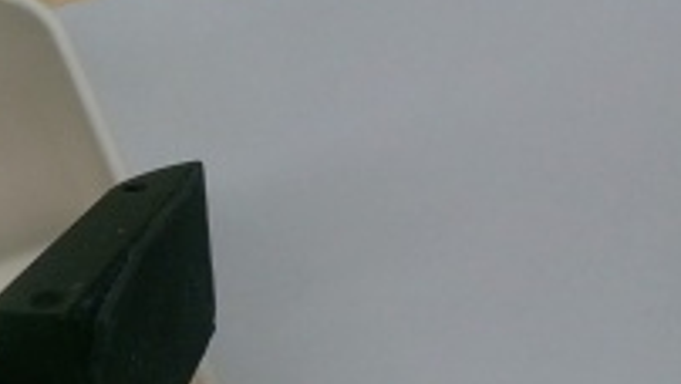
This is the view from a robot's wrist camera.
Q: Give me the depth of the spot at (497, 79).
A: 299 millimetres.
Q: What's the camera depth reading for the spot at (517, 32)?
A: 313 millimetres.
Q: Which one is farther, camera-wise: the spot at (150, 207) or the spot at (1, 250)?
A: The spot at (1, 250).
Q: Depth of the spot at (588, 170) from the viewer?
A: 280 millimetres.
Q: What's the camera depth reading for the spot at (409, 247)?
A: 258 millimetres.
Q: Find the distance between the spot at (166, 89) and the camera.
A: 283 millimetres.
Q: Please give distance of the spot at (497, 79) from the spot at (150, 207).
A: 235 millimetres.
